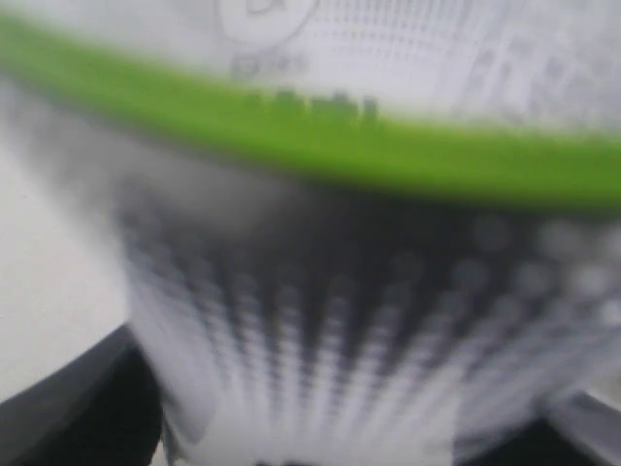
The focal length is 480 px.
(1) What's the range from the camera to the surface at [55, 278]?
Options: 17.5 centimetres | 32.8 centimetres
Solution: 17.5 centimetres
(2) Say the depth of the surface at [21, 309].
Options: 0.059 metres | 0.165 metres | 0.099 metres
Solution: 0.165 metres
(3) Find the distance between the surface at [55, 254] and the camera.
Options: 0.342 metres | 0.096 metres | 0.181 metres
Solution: 0.181 metres
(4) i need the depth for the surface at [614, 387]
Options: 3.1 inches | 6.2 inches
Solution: 6.2 inches
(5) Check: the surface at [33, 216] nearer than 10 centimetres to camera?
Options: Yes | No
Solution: No
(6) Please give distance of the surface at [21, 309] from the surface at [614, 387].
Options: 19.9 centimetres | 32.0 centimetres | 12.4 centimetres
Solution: 19.9 centimetres
